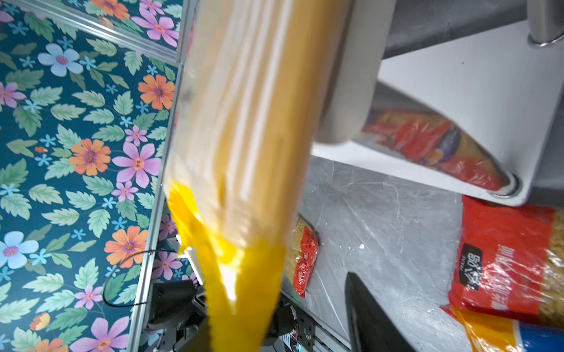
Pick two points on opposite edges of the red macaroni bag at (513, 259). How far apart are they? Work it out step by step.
True size ≈ 12.0 cm
Opposite edges: (505, 317), (521, 206)
Size in pixels = √((521 − 505)² + (317 − 206)²) = 112 px
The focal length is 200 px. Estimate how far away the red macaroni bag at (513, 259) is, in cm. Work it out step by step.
Depth = focal length × true size ÷ size in pixels = 200 × 12.0 ÷ 112 = 21.4 cm
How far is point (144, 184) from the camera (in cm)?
67.2
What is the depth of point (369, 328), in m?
0.066
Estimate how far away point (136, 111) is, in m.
0.676
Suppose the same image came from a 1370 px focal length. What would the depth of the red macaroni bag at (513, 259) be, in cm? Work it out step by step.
Depth = focal length × true size ÷ size in pixels = 1370 × 12.0 ÷ 112 = 146.8 cm
